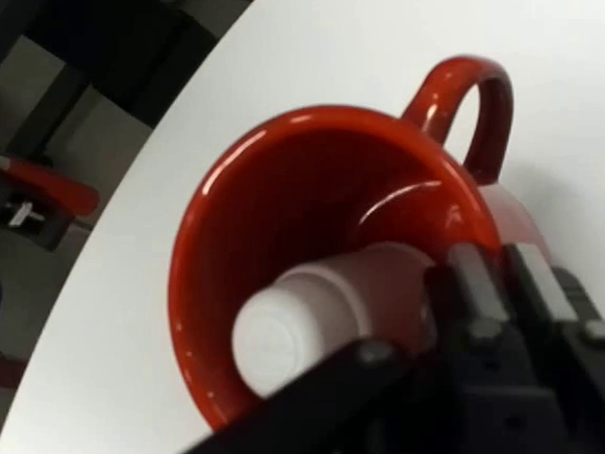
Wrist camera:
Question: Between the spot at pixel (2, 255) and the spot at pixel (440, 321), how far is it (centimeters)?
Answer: 144.1 cm

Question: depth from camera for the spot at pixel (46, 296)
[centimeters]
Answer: 138.5 cm

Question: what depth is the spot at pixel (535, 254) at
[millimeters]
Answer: 161 mm

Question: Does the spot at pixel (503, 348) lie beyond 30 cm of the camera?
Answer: No

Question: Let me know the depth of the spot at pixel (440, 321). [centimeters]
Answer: 14.4 cm

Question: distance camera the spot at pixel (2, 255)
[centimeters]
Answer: 146.2 cm

